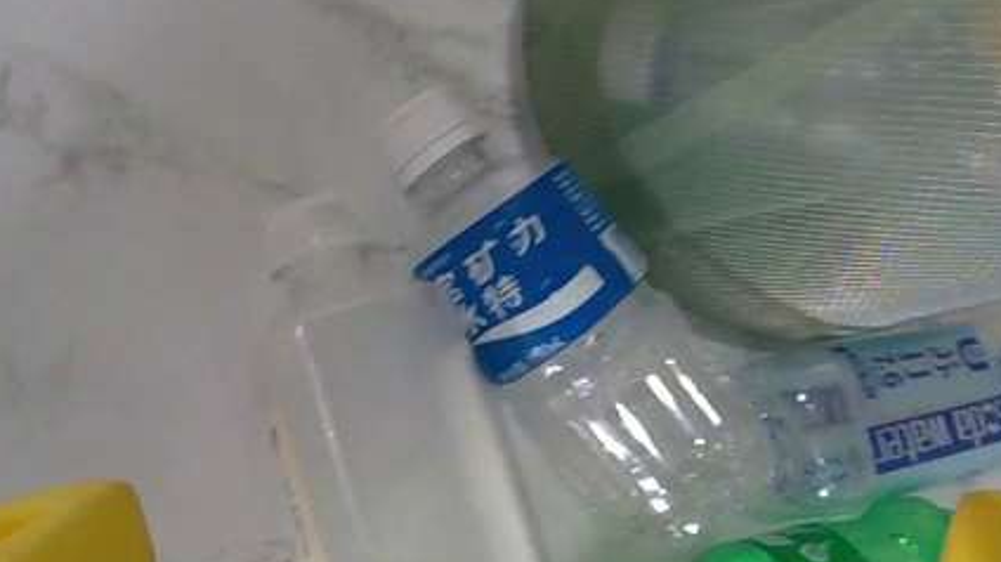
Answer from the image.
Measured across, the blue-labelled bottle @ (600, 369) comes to 5.5 cm.
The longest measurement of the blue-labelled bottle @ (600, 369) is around 16.8 cm.
